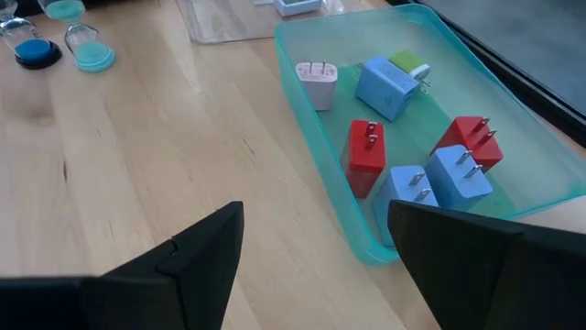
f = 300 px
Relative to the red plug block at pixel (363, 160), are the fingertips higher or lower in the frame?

Lower

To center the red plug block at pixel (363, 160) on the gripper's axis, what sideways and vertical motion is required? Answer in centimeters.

Right 4.5 centimeters; down 2.5 centimeters

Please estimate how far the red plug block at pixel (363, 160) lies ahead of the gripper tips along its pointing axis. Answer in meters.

0.126 meters

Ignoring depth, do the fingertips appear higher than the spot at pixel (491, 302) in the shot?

Yes

